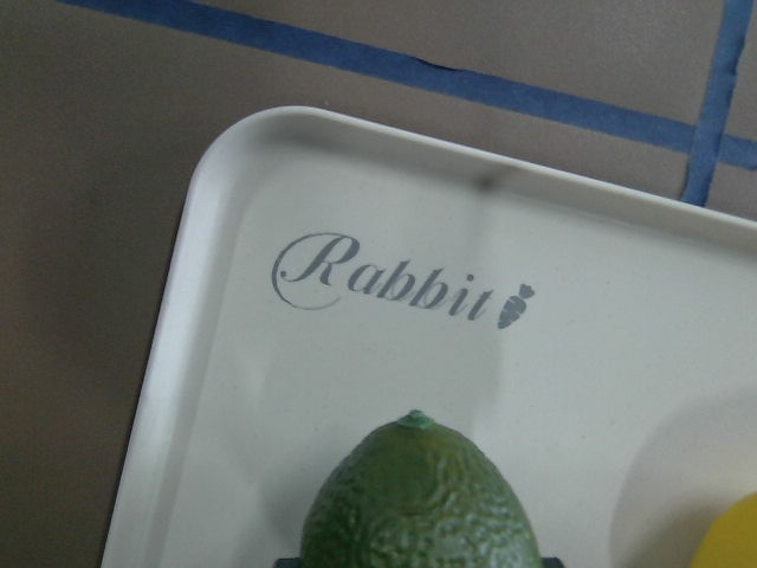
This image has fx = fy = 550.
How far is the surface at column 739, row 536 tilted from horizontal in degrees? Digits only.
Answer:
79
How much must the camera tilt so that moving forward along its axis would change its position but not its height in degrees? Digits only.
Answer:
87
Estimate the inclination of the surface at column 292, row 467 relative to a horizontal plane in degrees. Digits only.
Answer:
0
